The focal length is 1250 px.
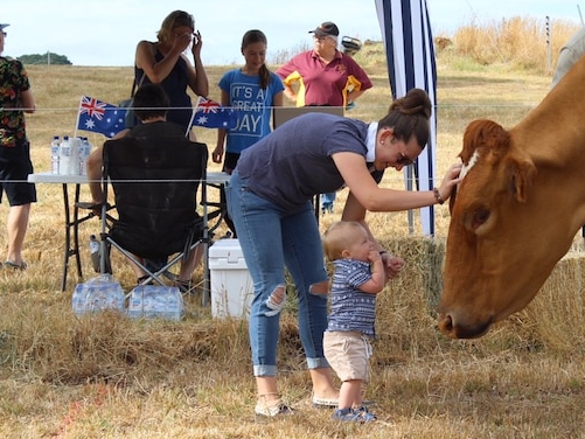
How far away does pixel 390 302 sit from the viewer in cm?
731

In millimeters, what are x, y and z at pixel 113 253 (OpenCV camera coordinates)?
(-1412, 274, 9947)

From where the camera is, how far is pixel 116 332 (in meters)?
7.03

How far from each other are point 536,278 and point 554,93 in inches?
31.1

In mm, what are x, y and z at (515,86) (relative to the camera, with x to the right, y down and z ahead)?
(4427, -2633, 24676)

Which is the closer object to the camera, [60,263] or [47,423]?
[47,423]

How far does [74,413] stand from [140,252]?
262 centimetres

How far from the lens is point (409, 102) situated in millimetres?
5333

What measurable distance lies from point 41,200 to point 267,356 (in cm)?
894

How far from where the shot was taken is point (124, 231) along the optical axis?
27.3ft

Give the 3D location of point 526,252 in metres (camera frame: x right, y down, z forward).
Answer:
(0.98, 0.14, 5.18)

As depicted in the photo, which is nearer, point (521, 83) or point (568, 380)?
point (568, 380)

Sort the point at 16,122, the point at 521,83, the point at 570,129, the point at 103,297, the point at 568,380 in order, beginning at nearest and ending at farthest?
the point at 570,129
the point at 568,380
the point at 103,297
the point at 16,122
the point at 521,83

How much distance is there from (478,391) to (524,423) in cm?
79

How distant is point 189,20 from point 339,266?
15.6 feet

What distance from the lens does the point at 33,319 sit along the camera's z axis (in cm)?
722

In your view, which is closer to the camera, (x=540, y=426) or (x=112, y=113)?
(x=540, y=426)

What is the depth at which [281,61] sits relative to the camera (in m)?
26.8

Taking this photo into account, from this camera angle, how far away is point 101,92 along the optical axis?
2455 centimetres

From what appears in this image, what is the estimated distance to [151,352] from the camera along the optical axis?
691cm

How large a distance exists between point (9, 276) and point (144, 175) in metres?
1.74

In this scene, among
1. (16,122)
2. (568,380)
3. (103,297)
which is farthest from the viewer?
(16,122)

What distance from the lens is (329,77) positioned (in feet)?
37.0
